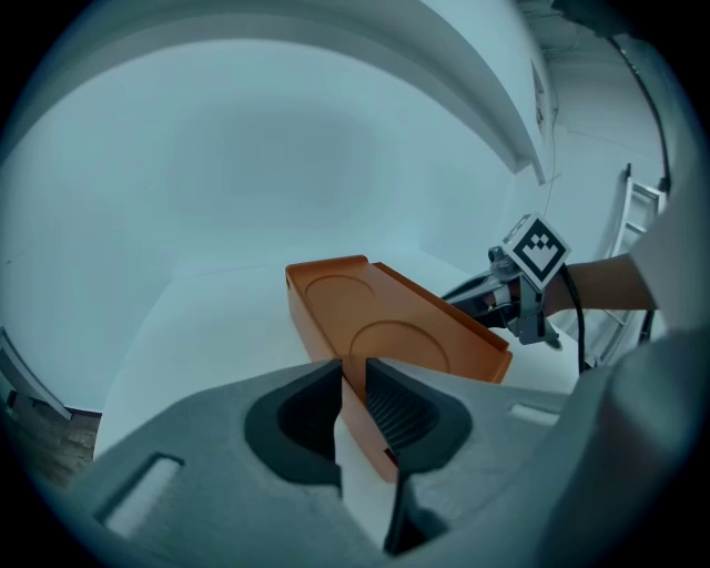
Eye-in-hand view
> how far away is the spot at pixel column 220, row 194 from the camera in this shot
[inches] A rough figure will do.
11 in
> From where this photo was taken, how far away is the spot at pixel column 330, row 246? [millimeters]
463 mm
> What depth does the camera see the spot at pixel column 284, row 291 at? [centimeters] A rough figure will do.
33 cm
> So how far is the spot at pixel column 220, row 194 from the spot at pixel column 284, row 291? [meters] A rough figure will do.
0.25 m
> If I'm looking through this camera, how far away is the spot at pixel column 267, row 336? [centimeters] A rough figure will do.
23 cm
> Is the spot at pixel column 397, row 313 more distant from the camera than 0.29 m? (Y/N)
N
